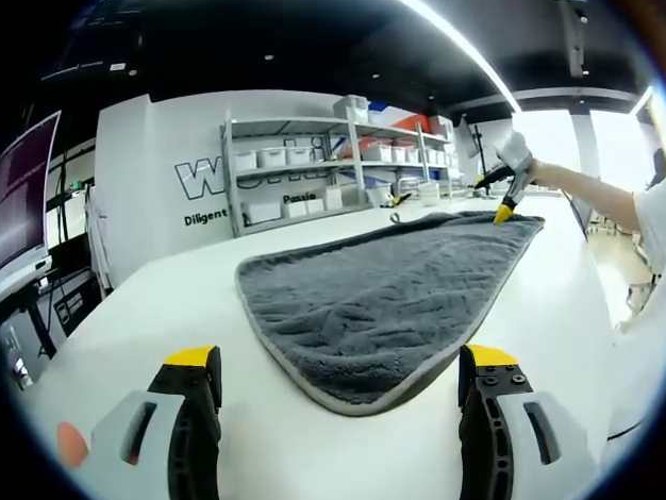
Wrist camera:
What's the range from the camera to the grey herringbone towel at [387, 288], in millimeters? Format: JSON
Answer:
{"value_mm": 227}
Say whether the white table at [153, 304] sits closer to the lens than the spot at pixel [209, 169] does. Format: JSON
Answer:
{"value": true}
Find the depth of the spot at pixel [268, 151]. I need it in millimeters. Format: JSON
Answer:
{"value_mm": 2186}
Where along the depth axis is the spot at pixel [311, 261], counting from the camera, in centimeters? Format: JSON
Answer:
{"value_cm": 39}
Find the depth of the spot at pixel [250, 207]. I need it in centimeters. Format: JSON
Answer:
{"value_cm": 232}
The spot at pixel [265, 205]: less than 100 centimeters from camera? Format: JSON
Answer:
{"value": false}
